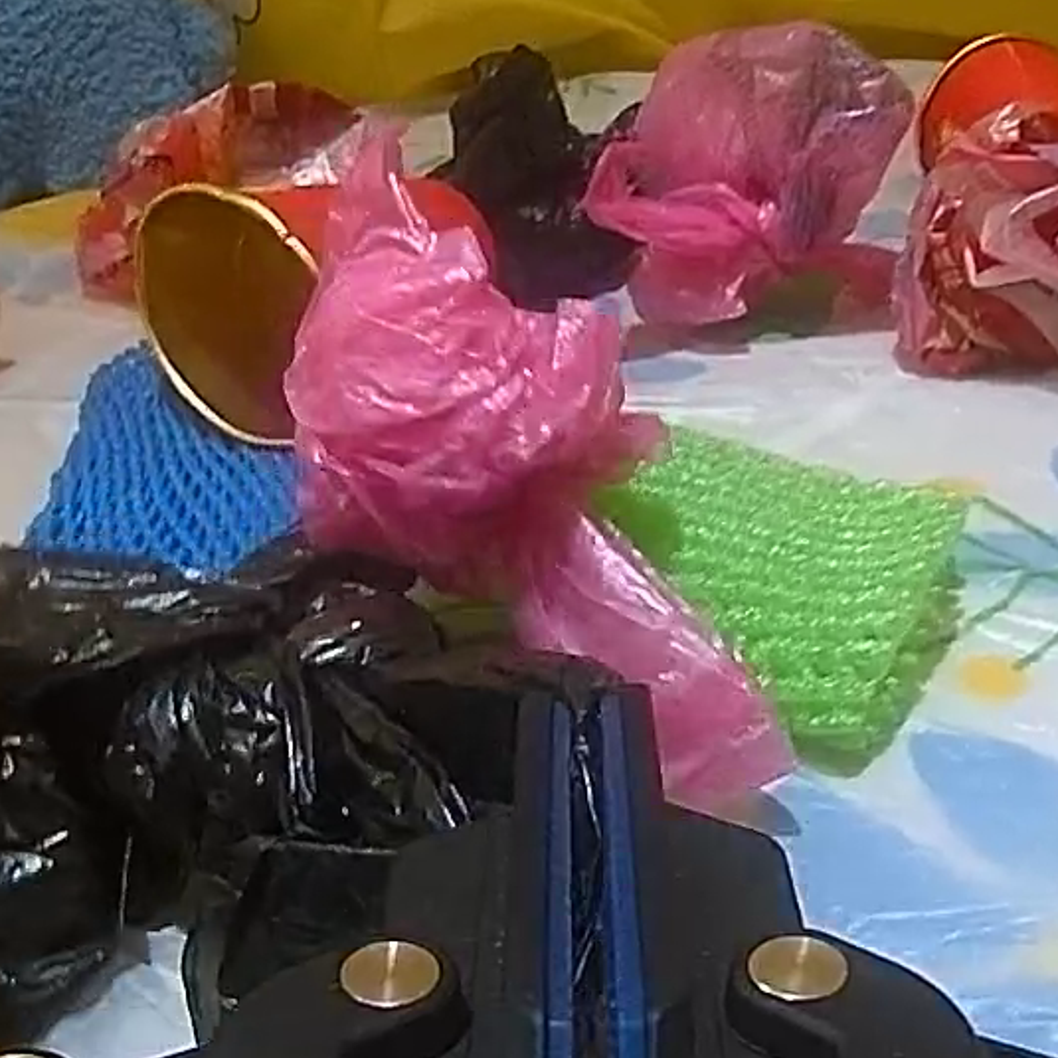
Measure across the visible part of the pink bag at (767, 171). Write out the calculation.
True span ~ 8.8 cm
Endpoints: (586, 192), (892, 157)
Span in pixels = sqrt((892 - 586)**2 + (192 - 157)**2) = 308 px
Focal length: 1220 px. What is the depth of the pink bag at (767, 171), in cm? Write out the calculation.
Distance from the camera = focal length * true span / span in pixels = 1220 * 8.8 / 308 = 34.9 cm
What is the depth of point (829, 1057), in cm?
7.1
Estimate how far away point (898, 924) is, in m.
0.17
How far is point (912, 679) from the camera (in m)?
0.22
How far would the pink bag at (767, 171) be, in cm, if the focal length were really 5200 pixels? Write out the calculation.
Distance from the camera = focal length * true span / span in pixels = 5200 * 8.8 / 308 = 148.6 cm
